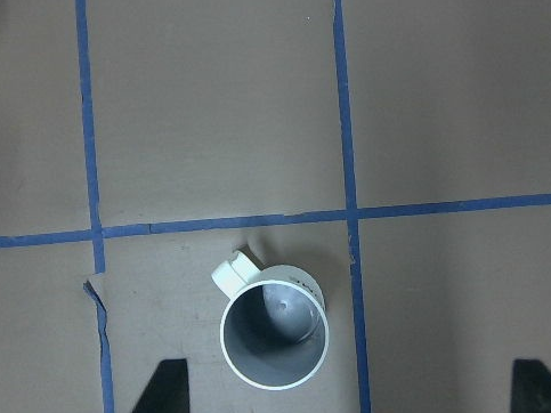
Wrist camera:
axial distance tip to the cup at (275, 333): 32.3 centimetres
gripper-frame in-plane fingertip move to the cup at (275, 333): 4.3 centimetres to the left, then 12.2 centimetres down
